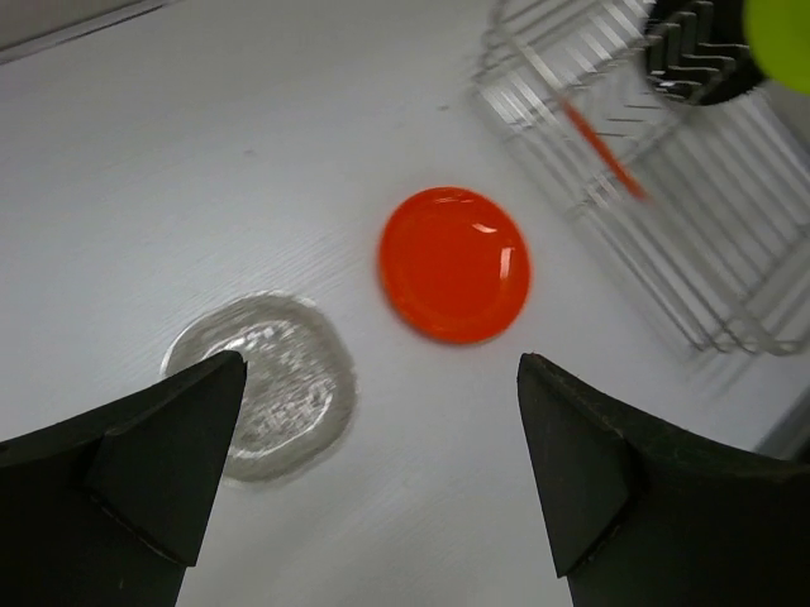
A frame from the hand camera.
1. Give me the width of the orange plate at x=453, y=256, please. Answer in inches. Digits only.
5.9
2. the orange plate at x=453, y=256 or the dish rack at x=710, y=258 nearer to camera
orange plate
